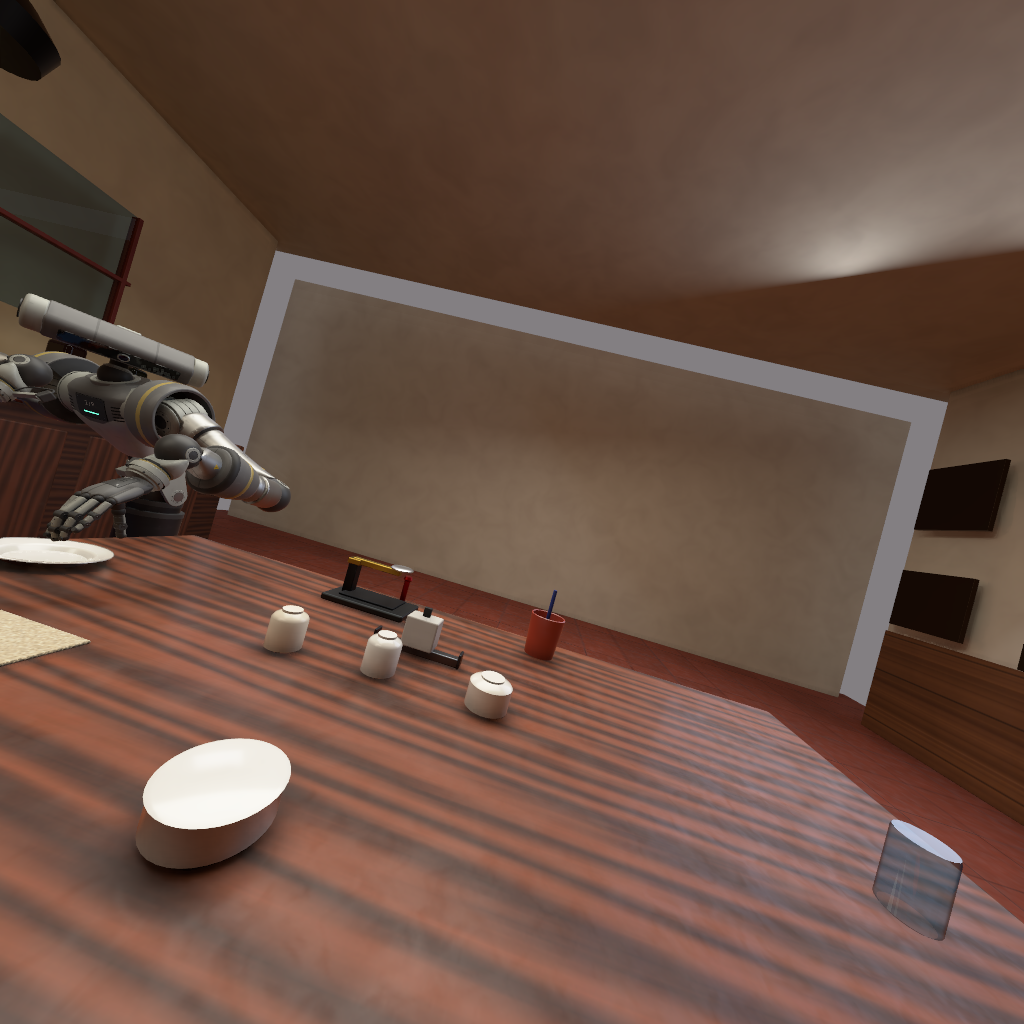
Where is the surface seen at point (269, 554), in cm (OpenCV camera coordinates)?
(-260.0, 45.6, 398.8)

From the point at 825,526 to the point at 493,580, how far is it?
433.4 cm

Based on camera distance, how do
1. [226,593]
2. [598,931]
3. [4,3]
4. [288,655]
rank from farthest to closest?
[4,3] > [226,593] > [288,655] > [598,931]

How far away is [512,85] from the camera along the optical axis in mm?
2203

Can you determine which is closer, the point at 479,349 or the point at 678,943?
the point at 678,943

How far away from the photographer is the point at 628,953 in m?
0.315

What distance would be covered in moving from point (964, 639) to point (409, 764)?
4.849 meters

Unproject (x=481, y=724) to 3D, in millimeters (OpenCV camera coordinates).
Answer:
(-48, 336, 588)

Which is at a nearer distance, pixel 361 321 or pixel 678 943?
pixel 678 943

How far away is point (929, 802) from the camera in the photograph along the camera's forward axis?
248.2 centimetres

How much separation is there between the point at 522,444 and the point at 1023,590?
4.667m

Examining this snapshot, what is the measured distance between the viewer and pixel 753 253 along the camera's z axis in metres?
2.875

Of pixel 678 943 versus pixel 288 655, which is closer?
pixel 678 943

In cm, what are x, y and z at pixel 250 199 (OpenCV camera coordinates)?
(-273.6, -326.9, 389.1)

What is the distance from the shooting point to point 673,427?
4949 mm

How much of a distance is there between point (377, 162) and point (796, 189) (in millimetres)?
3054

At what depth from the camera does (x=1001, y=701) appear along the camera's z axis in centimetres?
279.9

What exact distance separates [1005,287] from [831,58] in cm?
219.6

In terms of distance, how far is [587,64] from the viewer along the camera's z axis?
2008 millimetres

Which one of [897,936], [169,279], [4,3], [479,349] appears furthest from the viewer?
[479,349]

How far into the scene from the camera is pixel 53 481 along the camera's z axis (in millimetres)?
2096

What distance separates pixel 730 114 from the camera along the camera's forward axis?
2052 millimetres

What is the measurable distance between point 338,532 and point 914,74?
19.868 ft
